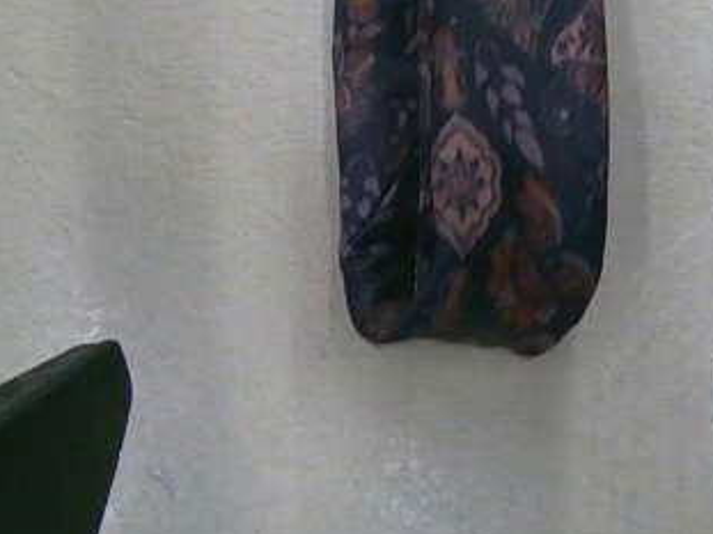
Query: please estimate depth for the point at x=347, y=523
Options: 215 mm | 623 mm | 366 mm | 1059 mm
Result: 215 mm
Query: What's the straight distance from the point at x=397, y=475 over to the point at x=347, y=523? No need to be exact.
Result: 15 mm
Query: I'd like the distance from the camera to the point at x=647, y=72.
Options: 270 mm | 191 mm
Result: 191 mm
